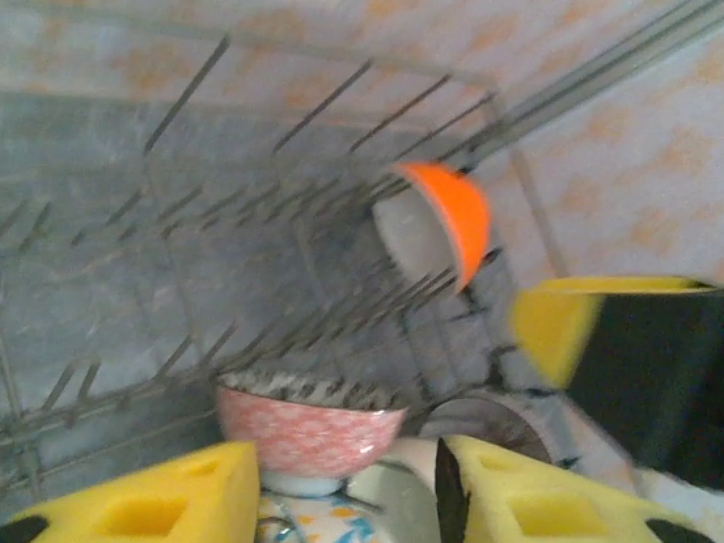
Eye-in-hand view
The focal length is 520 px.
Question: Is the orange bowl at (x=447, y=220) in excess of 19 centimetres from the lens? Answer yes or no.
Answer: yes

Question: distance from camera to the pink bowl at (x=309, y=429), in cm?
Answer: 26.0 centimetres

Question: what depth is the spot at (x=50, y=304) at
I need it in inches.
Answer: 12.4 inches

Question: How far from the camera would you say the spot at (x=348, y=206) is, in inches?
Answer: 20.6 inches

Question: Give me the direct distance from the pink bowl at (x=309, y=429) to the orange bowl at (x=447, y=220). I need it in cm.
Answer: 17.9 centimetres

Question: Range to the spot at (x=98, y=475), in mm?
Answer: 304 millimetres

